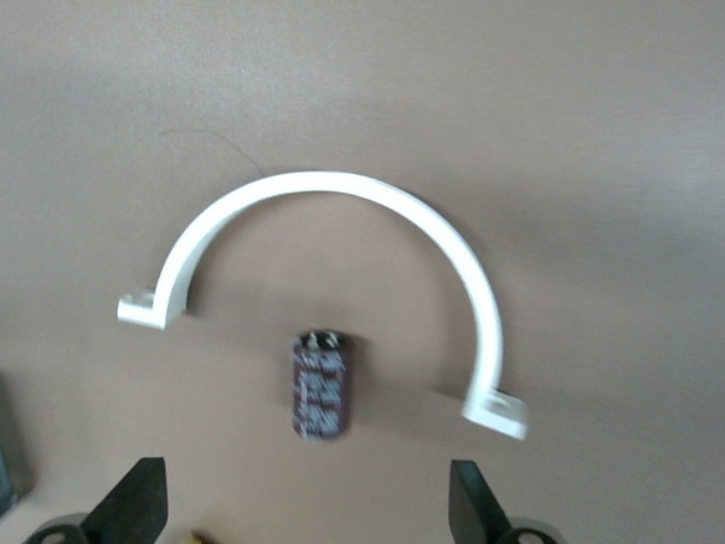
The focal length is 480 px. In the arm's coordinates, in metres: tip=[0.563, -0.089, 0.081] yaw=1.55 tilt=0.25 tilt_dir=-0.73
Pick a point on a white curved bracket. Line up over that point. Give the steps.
White curved bracket: pixel (489, 409)
Where the gripper would land: (336, 401)
Error right in the image ≈ 0.069 m
Error up in the image ≈ -0.002 m
Image right, in the arm's axes = (cos(yaw), sin(yaw)) = (cos(1.55), sin(1.55)) = (0.021, 1.000)
Image up, in the arm's axes = (-sin(yaw), cos(yaw)) = (-1.000, 0.021)
Move = error right × image right + error up × image up = 0.069 × (0.021, 1.000) + (-0.002) × (-1.000, 0.021) = (0.003, 0.069) m
Goal = tip + move = (0.563, -0.089) + (0.003, 0.069) = (0.566, -0.020) m
Distance to move = √(0.003² + 0.069²) = 0.069 m
Lined up to begin with (within 0.02 m)? 0.069 ≥ 0.02, so no
